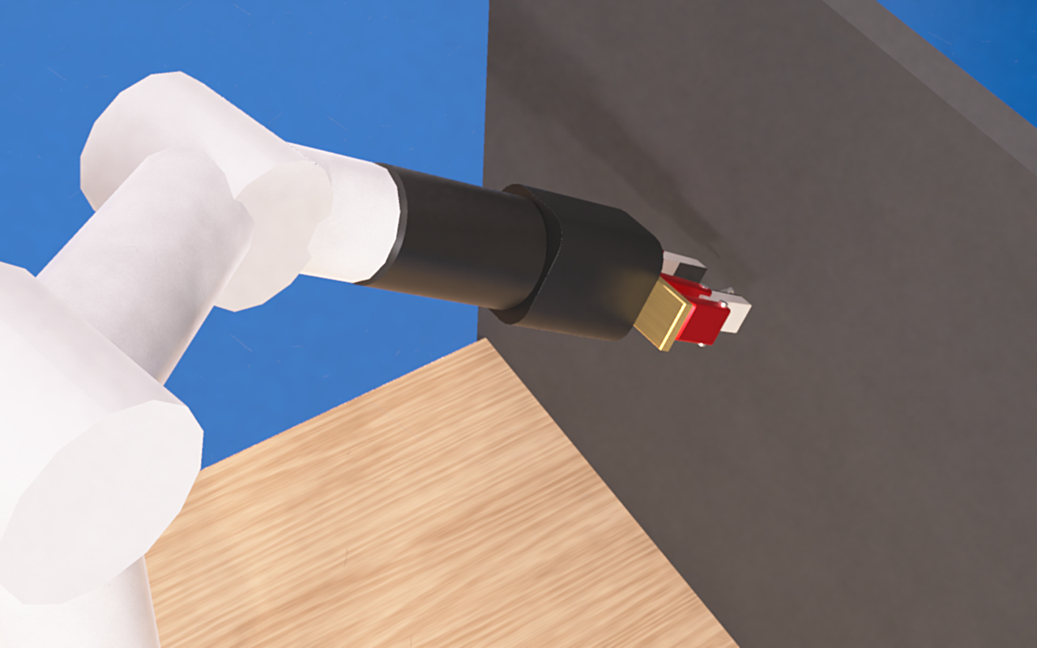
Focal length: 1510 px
> I want the one farther from the camera, the point at (1002, 300) or the point at (728, 296).
point at (728, 296)
> Estimate the distance from the camera to the point at (181, 270). In millimeters, please.
454
> Q: distance between the point at (728, 296) and the point at (136, 176)? In millimeters, please.
314
> Can you tell how far the point at (1018, 66) is from the camera? In millimeters, please.
2846
